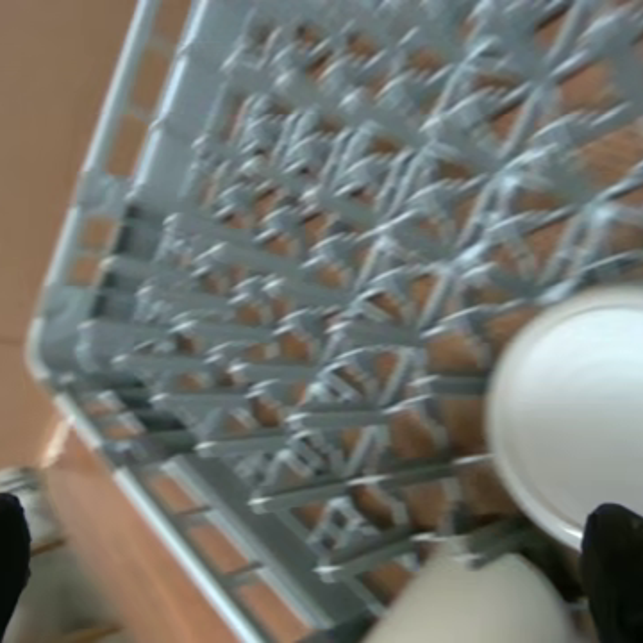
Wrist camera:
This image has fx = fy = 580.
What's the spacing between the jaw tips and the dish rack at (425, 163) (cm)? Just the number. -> 29.6
